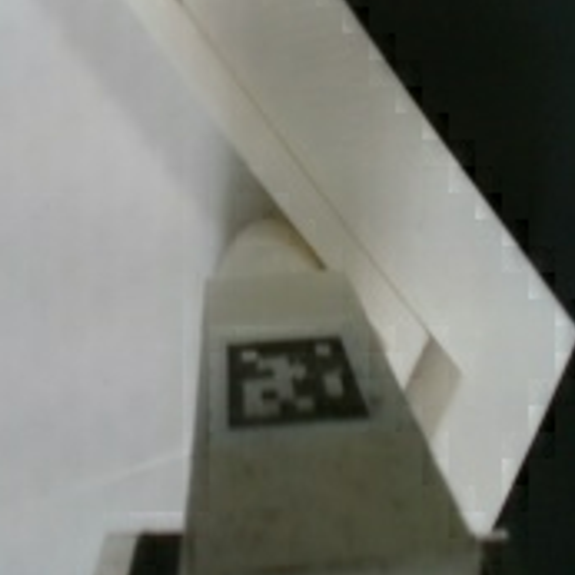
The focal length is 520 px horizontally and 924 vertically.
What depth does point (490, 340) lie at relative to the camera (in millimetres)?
120

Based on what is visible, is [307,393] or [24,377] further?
[24,377]

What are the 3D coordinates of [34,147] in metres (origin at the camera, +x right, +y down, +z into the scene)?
(-0.064, -0.020, 0.132)

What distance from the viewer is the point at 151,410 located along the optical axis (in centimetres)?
14.4

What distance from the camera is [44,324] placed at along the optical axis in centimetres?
13.8

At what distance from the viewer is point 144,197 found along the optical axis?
0.444ft

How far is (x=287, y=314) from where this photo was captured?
0.303 ft

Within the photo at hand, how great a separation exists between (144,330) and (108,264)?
1.4cm

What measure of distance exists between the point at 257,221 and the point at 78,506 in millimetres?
68

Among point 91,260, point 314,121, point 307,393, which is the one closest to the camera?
point 307,393

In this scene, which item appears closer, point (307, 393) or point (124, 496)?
point (307, 393)

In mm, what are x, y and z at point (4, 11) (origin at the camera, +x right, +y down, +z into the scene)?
(-69, -38, 126)

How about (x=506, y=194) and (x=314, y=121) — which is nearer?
(x=314, y=121)

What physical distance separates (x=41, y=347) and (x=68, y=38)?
4.6 centimetres

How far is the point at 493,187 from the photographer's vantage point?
0.143 m

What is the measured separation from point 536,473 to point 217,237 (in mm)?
100

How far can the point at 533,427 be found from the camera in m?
0.124

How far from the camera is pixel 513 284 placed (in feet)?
0.392

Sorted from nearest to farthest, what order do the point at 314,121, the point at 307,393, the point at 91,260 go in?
1. the point at 307,393
2. the point at 314,121
3. the point at 91,260

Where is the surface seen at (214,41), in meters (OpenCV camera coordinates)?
(-0.015, -0.028, 0.107)

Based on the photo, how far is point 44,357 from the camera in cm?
13.9

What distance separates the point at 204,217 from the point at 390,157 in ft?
0.166
